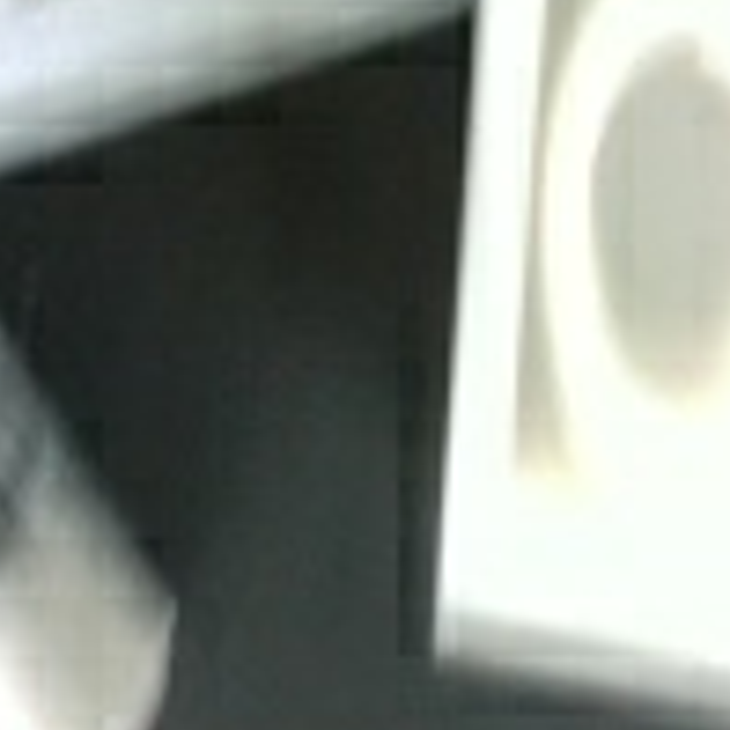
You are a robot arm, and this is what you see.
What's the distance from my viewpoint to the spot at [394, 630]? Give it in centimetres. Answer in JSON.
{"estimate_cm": 17}
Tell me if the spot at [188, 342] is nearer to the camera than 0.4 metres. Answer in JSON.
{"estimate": true}
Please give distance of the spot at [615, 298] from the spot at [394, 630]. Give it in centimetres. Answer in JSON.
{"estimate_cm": 4}
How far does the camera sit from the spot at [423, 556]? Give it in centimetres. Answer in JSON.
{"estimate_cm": 17}
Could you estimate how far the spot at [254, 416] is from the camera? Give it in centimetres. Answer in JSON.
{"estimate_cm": 16}
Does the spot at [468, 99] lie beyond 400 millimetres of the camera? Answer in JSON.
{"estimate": false}
